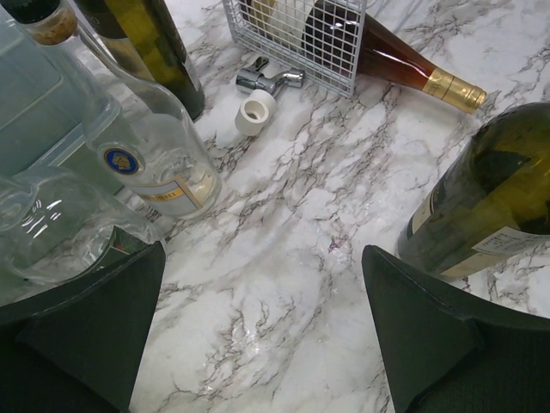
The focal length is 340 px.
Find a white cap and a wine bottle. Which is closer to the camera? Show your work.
White cap: at (256, 109), depth ≈ 39.8 cm
Wine bottle: at (485, 212), depth ≈ 19.2 cm
Comparison: 19.2 < 39.8
Closer to the camera: wine bottle
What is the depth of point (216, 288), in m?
0.366
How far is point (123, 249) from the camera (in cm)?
29.6
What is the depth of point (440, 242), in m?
0.254
